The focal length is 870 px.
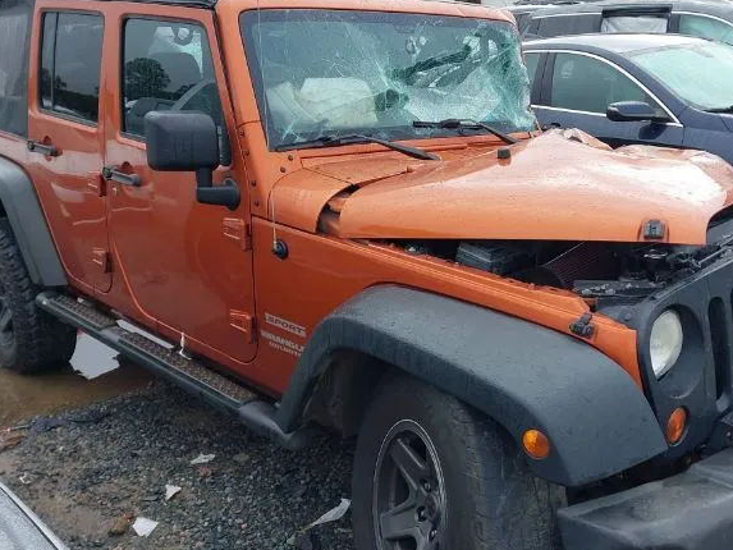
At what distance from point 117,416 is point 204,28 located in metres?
2.20

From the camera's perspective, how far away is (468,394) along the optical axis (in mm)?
2166

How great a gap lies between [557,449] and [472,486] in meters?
0.30

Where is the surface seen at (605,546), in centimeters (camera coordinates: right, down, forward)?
(57, 65, 207)

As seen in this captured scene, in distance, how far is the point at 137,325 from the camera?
4072 mm

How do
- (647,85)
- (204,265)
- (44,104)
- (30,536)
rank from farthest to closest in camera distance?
1. (647,85)
2. (44,104)
3. (204,265)
4. (30,536)

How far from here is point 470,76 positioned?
3692mm

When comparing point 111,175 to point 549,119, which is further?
point 549,119

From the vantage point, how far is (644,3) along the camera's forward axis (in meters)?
8.81

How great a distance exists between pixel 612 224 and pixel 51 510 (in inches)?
103

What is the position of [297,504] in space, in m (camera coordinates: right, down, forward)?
(-0.28, 0.93, 3.54)

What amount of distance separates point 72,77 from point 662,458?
10.6 feet

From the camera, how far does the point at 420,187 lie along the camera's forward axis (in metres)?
2.78

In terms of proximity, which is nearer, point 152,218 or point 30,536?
point 30,536

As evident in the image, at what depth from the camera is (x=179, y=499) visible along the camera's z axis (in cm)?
367

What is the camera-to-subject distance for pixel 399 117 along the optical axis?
3.39 meters

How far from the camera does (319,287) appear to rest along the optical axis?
2.89m

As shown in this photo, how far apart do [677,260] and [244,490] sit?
210 cm

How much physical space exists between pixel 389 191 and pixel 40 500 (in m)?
2.14

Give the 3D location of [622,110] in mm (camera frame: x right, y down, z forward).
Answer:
(1348, -866, 4544)

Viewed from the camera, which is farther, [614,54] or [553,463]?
[614,54]

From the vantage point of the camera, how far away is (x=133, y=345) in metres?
3.90

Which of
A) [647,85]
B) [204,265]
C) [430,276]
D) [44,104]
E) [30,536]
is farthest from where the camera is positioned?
[647,85]
